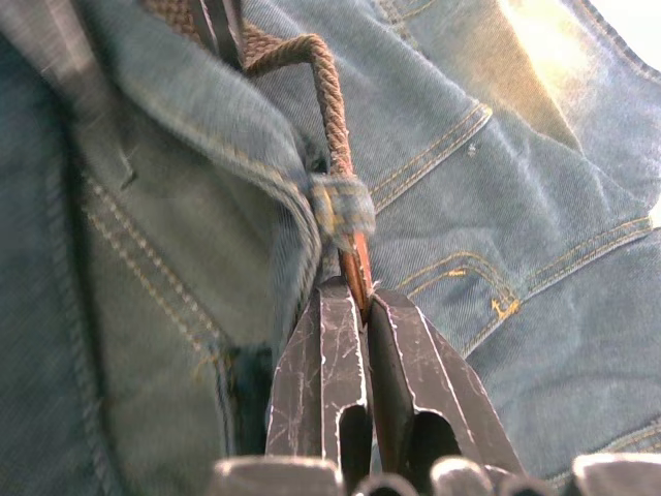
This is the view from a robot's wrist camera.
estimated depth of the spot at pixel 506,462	5.5 cm.
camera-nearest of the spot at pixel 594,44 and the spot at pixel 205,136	The spot at pixel 205,136.
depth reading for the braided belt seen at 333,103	11.1 cm.
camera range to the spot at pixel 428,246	17.7 cm.
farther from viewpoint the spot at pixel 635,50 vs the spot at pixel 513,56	The spot at pixel 635,50.
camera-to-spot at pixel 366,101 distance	19.3 cm.
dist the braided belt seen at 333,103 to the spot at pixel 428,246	8.8 cm.
